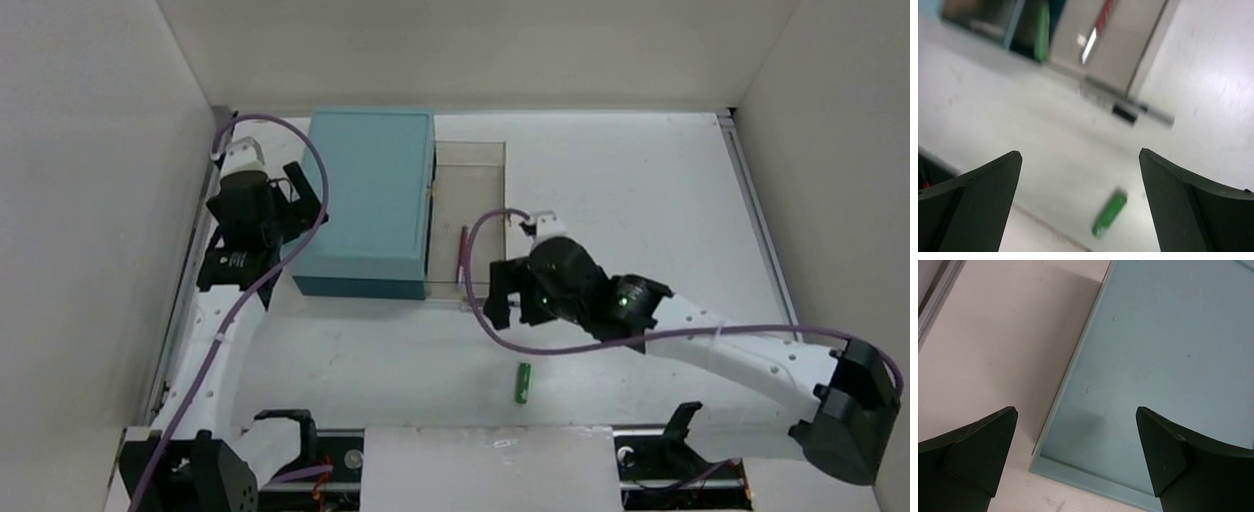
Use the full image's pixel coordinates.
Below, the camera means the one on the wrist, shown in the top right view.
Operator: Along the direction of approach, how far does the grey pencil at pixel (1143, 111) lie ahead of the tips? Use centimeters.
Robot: 9.8 centimeters.
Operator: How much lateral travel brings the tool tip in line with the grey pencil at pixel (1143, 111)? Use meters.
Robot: 0.076 meters to the right.
